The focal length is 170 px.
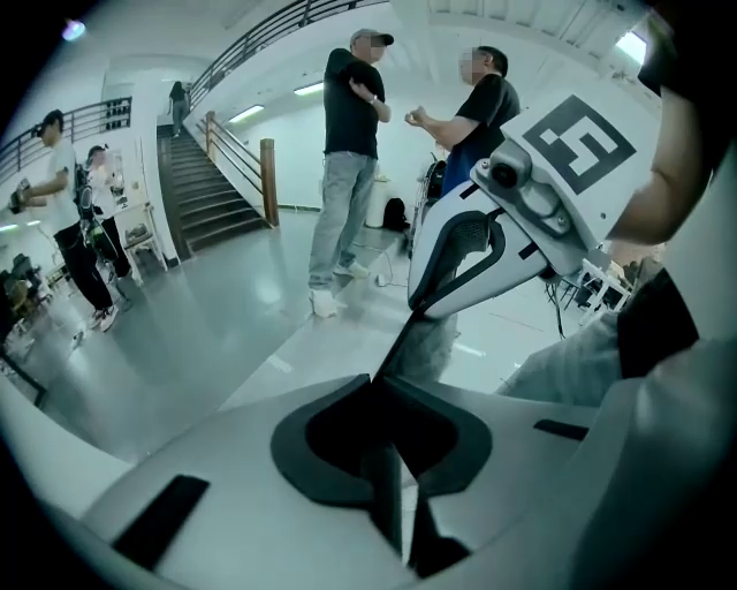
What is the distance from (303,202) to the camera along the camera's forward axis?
3.470 metres

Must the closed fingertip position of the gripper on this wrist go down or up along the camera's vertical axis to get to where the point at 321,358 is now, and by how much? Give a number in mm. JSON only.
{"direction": "down", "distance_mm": 345}

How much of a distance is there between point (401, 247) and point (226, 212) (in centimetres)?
274.0

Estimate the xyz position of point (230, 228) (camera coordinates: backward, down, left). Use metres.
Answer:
(-1.920, -0.876, 1.895)

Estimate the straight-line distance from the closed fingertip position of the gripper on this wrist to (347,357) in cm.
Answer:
106.1

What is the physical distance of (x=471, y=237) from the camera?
14.8 cm

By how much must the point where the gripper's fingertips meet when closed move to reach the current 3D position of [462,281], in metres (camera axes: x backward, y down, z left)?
(-0.010, -0.062, -0.060)

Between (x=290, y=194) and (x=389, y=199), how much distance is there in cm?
235.7

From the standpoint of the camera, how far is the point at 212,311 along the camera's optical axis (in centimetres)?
89.9

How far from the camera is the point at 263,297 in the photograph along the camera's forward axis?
1095 millimetres

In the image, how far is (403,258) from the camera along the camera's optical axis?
100.95 inches

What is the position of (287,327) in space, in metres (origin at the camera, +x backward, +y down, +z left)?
(-0.920, 0.197, 0.469)

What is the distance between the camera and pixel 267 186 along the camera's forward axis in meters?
2.089

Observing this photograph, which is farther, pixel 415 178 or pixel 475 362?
pixel 415 178

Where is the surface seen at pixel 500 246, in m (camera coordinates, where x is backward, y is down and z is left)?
(-0.109, -0.035, -0.095)

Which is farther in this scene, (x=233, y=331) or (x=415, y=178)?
(x=415, y=178)

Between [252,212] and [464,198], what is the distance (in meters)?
3.157

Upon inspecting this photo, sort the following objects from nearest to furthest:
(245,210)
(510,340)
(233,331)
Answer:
(233,331) → (510,340) → (245,210)

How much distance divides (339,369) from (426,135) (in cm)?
319.6

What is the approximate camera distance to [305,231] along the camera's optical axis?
7.855 feet

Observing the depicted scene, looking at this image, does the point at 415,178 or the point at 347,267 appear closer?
the point at 347,267

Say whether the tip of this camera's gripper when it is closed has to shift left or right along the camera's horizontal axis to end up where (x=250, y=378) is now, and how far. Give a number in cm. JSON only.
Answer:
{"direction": "left", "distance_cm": 54.1}

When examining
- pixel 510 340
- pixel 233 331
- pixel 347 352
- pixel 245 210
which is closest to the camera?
pixel 233 331

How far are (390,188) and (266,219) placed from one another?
2.080m

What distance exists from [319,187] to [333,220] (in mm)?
2997

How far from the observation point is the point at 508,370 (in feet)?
3.755

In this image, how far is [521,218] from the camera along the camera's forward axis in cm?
9.8
